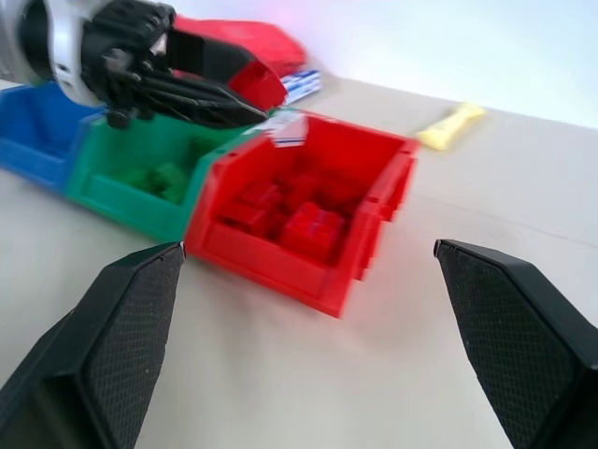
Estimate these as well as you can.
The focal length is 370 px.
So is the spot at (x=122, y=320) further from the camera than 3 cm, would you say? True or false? true
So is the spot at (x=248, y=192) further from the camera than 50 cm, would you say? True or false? false
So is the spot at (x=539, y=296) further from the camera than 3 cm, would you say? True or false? true
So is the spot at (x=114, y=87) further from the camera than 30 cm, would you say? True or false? false
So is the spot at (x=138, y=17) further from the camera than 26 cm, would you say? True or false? false
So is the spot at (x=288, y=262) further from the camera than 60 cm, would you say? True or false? false
